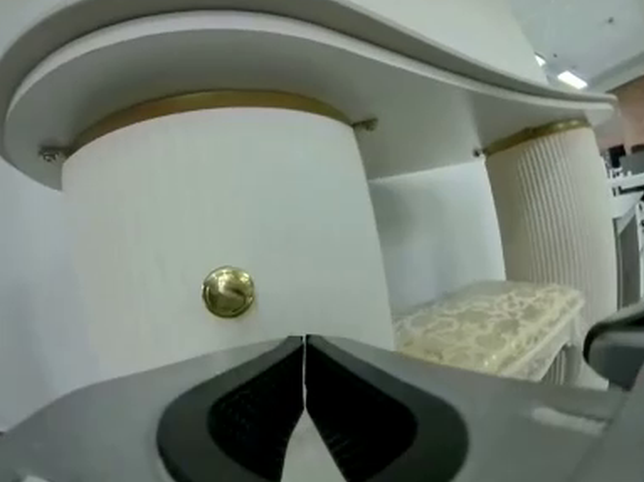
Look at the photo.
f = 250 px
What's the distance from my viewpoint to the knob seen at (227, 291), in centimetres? 13.1cm
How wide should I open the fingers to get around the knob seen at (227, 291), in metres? 0.029m
